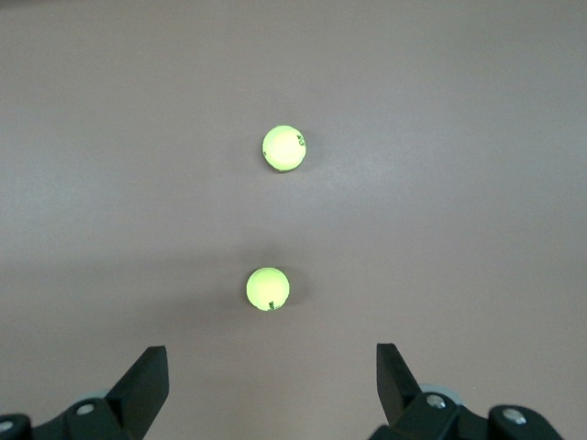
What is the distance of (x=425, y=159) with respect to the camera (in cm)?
59.1

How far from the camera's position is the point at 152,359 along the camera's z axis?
5.35 inches

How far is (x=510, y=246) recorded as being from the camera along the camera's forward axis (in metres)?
0.600

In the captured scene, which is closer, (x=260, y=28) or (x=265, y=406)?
(x=260, y=28)

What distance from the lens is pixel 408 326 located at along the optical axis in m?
0.607

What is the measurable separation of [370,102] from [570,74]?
33.6cm

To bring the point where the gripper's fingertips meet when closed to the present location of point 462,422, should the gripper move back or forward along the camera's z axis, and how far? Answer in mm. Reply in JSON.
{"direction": "back", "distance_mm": 64}

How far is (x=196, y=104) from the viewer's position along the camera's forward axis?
1.913 ft

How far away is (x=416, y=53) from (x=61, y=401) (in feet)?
2.771

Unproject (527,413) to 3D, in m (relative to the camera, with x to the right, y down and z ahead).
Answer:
(0.063, 0.052, 0.095)

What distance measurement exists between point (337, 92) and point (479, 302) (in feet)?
1.414

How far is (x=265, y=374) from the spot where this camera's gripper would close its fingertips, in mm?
494

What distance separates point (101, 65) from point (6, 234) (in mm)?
325

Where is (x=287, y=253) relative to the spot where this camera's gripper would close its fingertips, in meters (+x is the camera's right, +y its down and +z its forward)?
(-0.003, -0.006, 0.435)

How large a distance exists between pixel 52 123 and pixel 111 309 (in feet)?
1.071

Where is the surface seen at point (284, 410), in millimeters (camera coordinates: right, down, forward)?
(-19, 329, 615)

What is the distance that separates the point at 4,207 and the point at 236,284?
16.14 inches

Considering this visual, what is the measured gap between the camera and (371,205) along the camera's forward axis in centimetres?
59.5

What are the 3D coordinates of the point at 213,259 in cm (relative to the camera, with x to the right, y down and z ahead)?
(-13.9, 6.5, 59.9)

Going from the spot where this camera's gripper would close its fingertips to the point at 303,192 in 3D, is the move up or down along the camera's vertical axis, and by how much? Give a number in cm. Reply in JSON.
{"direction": "up", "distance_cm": 10.7}

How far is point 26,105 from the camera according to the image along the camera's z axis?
0.582 m

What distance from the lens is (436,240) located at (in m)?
0.599

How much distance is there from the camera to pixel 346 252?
0.599 meters
